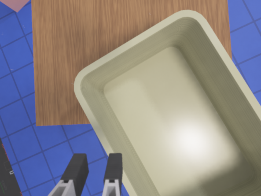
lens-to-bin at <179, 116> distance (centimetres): 22
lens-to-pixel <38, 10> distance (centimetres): 25
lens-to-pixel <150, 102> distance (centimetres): 22
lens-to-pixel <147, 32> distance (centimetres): 14
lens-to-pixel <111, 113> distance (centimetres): 21
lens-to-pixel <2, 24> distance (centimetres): 25
